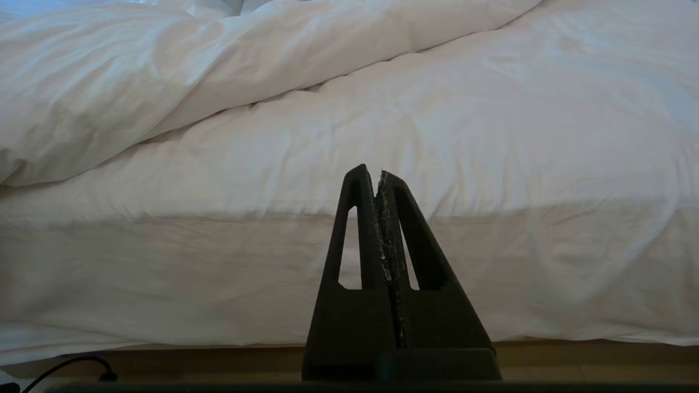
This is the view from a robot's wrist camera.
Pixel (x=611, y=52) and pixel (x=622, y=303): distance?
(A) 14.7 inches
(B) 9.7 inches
(A)
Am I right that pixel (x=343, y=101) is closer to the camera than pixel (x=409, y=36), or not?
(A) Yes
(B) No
(A)
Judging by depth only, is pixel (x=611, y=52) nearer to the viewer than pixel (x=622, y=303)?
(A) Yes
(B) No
(B)
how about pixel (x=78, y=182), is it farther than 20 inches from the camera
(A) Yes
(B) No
(B)
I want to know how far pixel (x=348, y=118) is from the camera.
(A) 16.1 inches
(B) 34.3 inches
(A)
